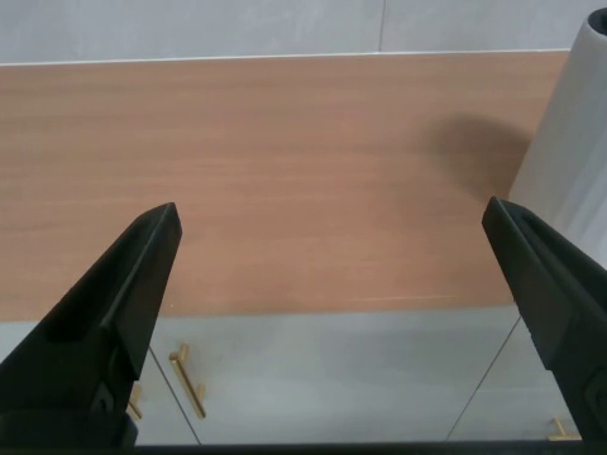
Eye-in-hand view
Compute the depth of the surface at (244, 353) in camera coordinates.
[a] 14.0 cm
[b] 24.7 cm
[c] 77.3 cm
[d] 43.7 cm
d
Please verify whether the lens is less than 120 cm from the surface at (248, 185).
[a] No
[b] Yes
b
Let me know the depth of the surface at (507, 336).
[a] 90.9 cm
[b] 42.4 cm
b
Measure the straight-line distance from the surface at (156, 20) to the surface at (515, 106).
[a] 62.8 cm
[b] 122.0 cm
a
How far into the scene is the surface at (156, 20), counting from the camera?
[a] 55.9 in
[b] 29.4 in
b
